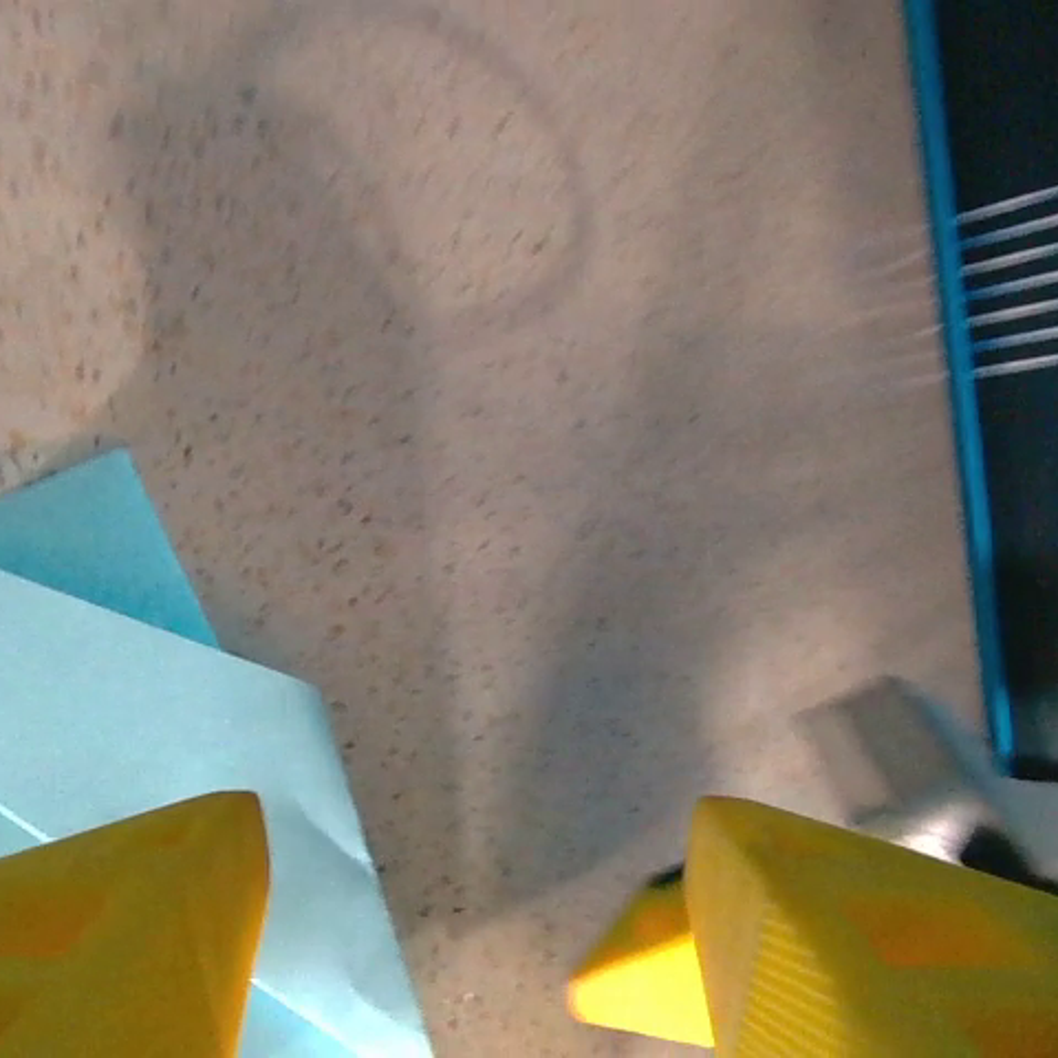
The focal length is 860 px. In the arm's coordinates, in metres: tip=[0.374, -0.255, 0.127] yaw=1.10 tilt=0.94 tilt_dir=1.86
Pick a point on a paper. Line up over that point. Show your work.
Paper: at (69, 715)
Going straight down, the gripper lands at: (80, 742)
Error right in the picture ≈ -0.003 m
Error up in the picture ≈ 0.005 m
Picture right, in the arm's axes = (cos(yaw), sin(yaw)) = (cos(1.10), sin(1.10)) = (0.454, 0.891)
Picture up, in the arm's axes = (-sin(yaw), cos(yaw)) = (-0.891, 0.454)
Move = error right · picture right + error up · picture up = -0.003 · (0.454, 0.891) + 0.005 · (-0.891, 0.454) = (-0.006, 0.000) m
New position = tip + move = (0.374, -0.255) + (-0.006, 0.000) = (0.368, -0.255) m
Distance to move = √((-0.006)² + 0.000²) = 0.006 m
Already lined up (within 0.02 m)? 0.006 < 0.02, so yes
